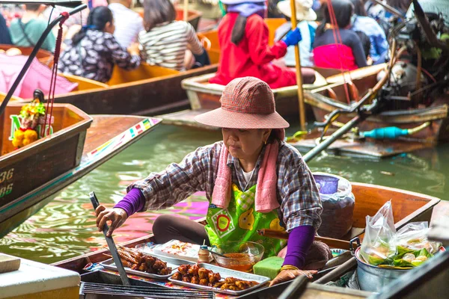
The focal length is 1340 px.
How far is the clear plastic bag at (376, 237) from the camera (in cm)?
520.6
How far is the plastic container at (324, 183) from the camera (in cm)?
696.9
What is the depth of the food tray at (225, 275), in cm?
511.6
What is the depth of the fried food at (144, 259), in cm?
532.1
